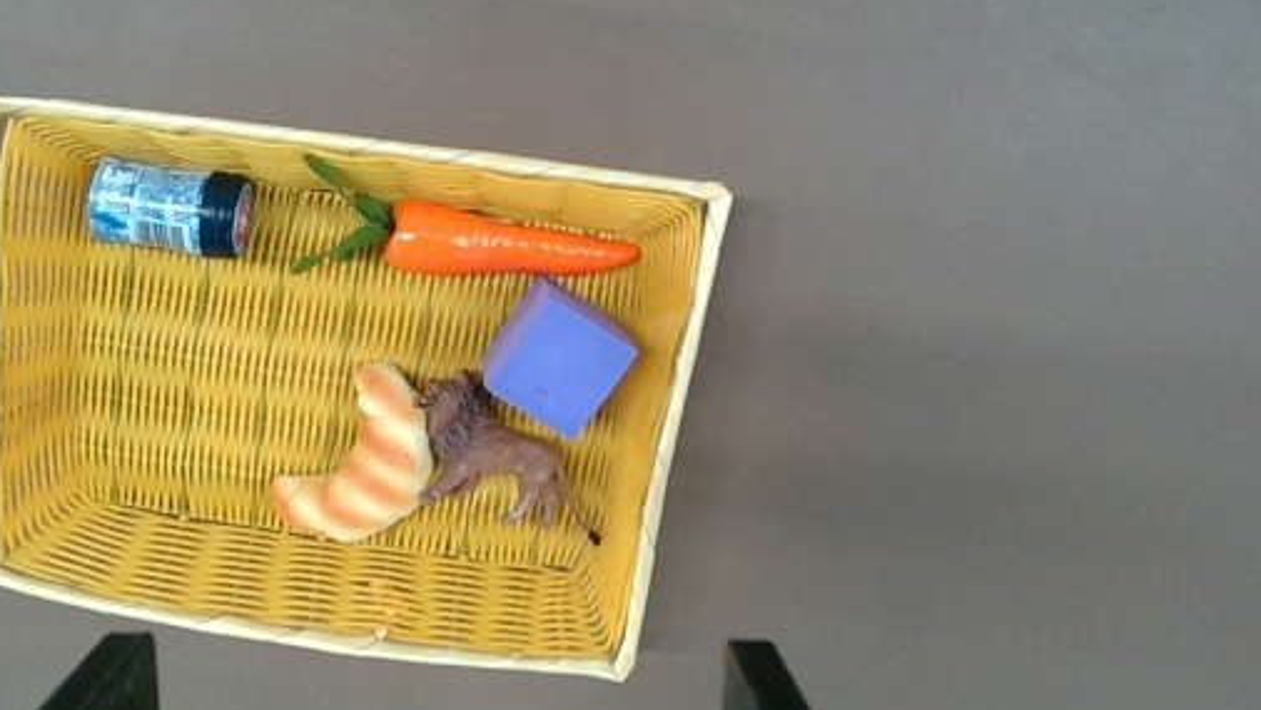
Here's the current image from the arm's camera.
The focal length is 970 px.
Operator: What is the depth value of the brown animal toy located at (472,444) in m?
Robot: About 0.571 m
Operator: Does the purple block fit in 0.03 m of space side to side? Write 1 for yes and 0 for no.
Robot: 0
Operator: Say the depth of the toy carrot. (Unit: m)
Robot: About 0.535 m
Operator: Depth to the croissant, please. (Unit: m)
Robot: About 0.573 m
